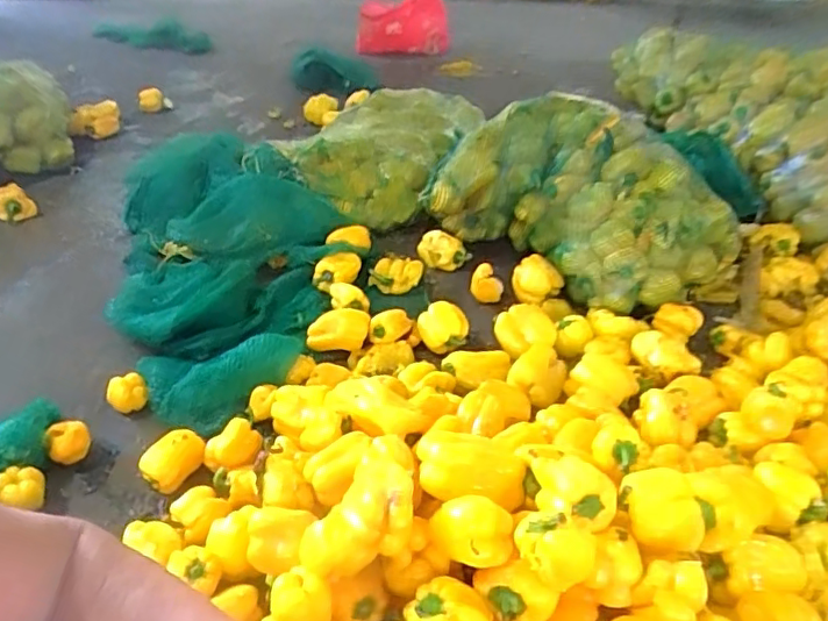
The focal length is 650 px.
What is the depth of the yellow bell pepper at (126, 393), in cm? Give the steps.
Opposite edges: (105, 393), (148, 393)
Physical size: about 7.2 cm
Size in the image = 148 - 105 = 43 px
Distance = focal length * physical size / size in the image = 650 * 7.2 / 43 = 108.8 cm
